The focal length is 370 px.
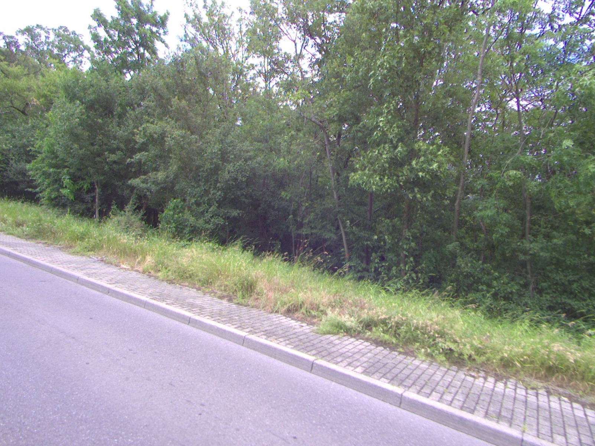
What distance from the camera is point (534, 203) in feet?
31.7

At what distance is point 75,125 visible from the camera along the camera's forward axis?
650 inches

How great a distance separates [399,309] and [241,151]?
9162 millimetres

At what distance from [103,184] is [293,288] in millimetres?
15643

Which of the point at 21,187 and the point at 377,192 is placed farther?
the point at 21,187

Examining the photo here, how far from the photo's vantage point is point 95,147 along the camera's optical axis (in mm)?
17630

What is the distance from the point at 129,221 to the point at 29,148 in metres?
12.4

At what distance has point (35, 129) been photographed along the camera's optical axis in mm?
23279

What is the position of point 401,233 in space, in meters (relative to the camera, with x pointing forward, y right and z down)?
(12.31, 3.55, 0.35)

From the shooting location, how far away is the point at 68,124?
16370 millimetres

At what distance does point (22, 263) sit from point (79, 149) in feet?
34.4

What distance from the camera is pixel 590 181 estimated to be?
257 inches

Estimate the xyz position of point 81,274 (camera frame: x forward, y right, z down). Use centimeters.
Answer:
(699, -403, 94)

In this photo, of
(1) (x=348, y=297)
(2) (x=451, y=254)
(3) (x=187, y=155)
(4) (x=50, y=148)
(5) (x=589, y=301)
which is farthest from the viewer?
(4) (x=50, y=148)

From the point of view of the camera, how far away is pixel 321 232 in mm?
14049

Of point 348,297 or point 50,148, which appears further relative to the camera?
point 50,148

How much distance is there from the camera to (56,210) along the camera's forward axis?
18.7 meters

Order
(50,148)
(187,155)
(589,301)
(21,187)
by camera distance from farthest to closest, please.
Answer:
1. (21,187)
2. (50,148)
3. (187,155)
4. (589,301)

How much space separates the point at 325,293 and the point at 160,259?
3686mm

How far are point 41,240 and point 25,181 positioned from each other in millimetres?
15440

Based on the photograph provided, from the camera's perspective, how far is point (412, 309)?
5859mm

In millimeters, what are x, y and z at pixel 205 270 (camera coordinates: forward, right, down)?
(7435, -1853, 932)

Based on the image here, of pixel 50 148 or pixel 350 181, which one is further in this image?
pixel 50 148
